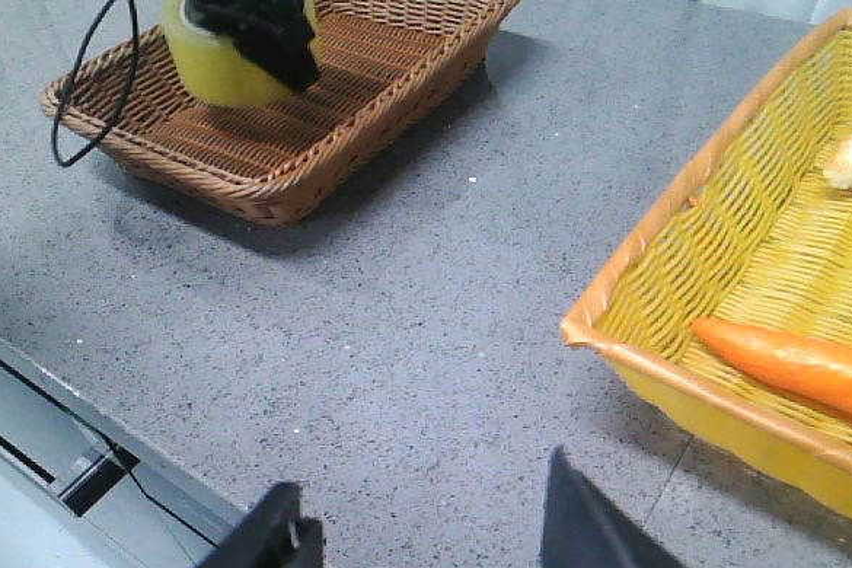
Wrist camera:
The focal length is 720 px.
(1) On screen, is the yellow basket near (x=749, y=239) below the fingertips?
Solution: Nope.
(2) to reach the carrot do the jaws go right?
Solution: yep
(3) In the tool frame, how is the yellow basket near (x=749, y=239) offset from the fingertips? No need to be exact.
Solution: Move 0.20 m to the right, 0.03 m down and 0.33 m forward.
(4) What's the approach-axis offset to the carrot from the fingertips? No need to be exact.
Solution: 0.21 m in the pointing direction.
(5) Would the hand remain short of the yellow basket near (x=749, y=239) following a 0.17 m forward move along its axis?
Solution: yep
